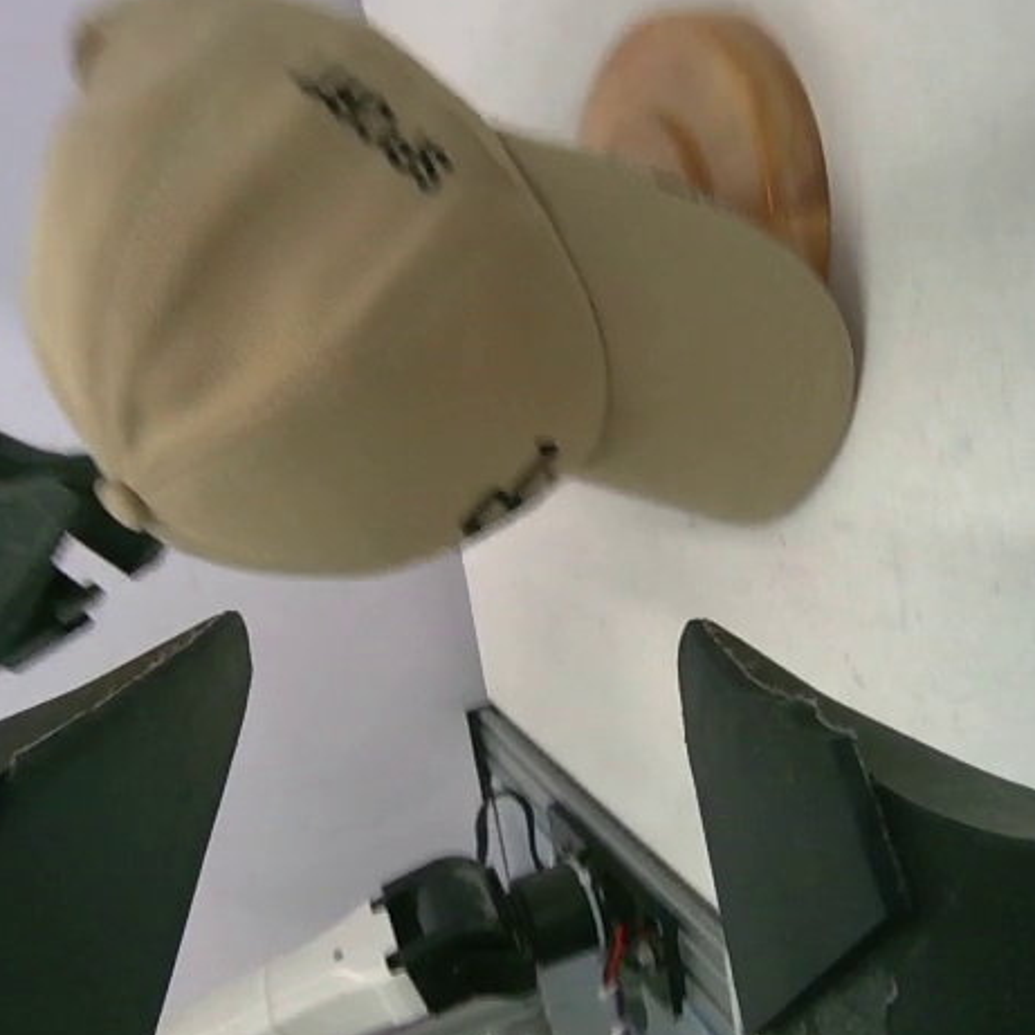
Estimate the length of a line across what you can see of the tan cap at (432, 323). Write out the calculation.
Physical span ≈ 24.2 cm
Endpoints: (36, 229), (844, 422)
Apparent span = √((844 − 36)² + (422 − 229)²) = 831 px
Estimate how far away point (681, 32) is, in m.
0.288
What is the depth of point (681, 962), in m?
0.517
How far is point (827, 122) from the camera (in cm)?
26.0
